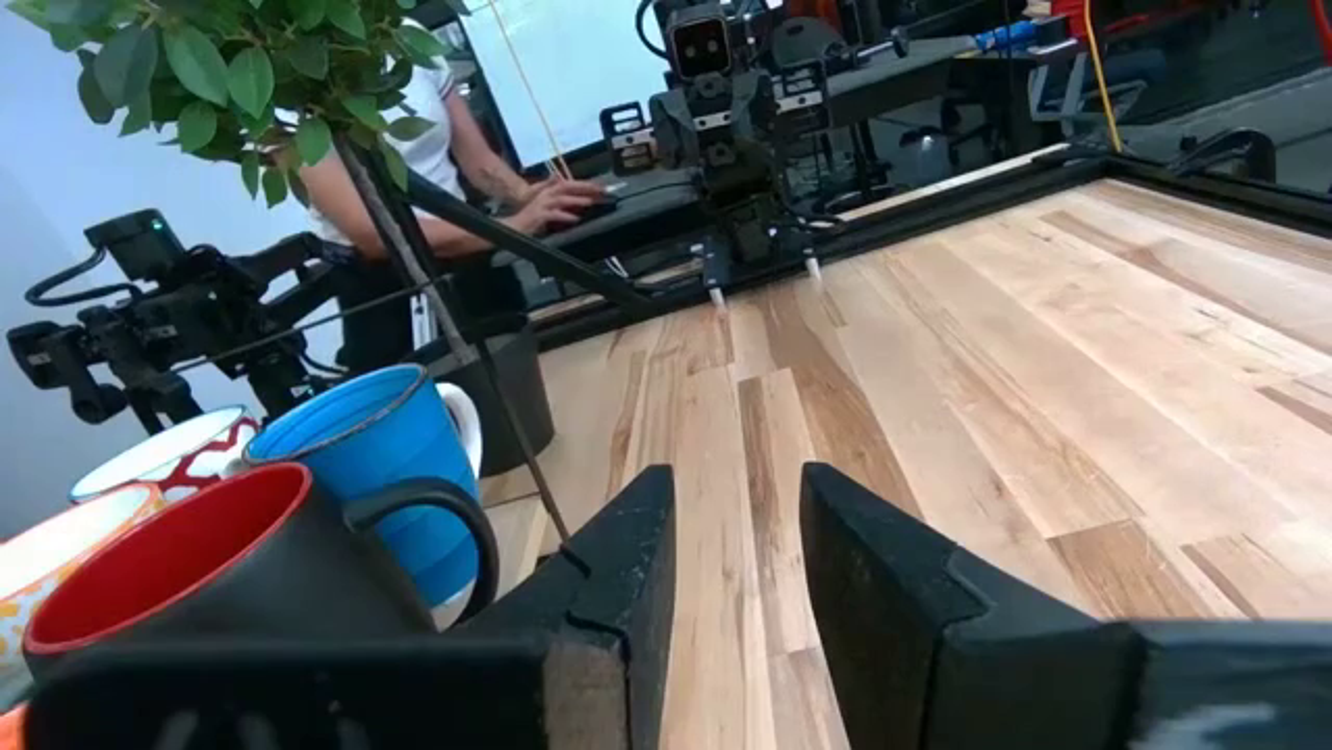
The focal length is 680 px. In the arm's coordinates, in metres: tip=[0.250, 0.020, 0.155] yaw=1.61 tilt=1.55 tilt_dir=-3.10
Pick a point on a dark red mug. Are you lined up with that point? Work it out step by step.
Dark red mug: pixel (257, 563)
Spot straight below the gripper: below the image
Offset right in the image ≈ -0.149 m
Offset up in the image ≈ 0.069 m
Image right, in the arm's axes = (cos(yaw), sin(yaw)) = (cos(1.61), sin(1.61)) = (-0.039, 0.999)
Image up, in the arm's axes = (-sin(yaw), cos(yaw)) = (-0.999, -0.039)
Move = offset right · image right + offset up · image up = -0.149 · (-0.039, 0.999) + 0.069 · (-0.999, -0.039) = (-0.063, -0.152) m
Target = tip + move = (0.250, 0.020) + (-0.063, -0.152) = (0.187, -0.132) m
Distance to move = √((-0.063)² + (-0.152)²) = 0.165 m
Lined up (within 0.02 m)? 0.165 ≥ 0.02, so no
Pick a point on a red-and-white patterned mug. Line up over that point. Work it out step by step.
Red-and-white patterned mug: pixel (188, 457)
Spot straight below the gripper: below the image
Offset right in the image ≈ -0.273 m
Offset up in the image ≈ 0.199 m
Image right, in the arm's axes = (cos(yaw), sin(yaw)) = (cos(1.61), sin(1.61)) = (-0.039, 0.999)
Image up, in the arm's axes = (-sin(yaw), cos(yaw)) = (-0.999, -0.039)
Move = offset right · image right + offset up · image up = -0.273 · (-0.039, 0.999) + 0.199 · (-0.999, -0.039) = (-0.188, -0.280) m
Target = tip + move = (0.250, 0.020) + (-0.188, -0.280) = (0.062, -0.260) m
Distance to move = √((-0.188)² + (-0.280)²) = 0.337 m
Already lined up (within 0.02 m)? 0.337 ≥ 0.02, so no
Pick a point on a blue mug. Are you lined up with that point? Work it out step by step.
Blue mug: pixel (386, 430)
Spot straight below the gripper: below the image
Offset right in the image ≈ -0.154 m
Offset up in the image ≈ 0.168 m
Image right, in the arm's axes = (cos(yaw), sin(yaw)) = (cos(1.61), sin(1.61)) = (-0.039, 0.999)
Image up, in the arm's axes = (-sin(yaw), cos(yaw)) = (-0.999, -0.039)
Move = offset right · image right + offset up · image up = -0.154 · (-0.039, 0.999) + 0.168 · (-0.999, -0.039) = (-0.162, -0.160) m
Target = tip + move = (0.250, 0.020) + (-0.162, -0.160) = (0.088, -0.140) m
Distance to move = √((-0.162)² + (-0.160)²) = 0.228 m
Lined up (within 0.02 m)? 0.228 ≥ 0.02, so no
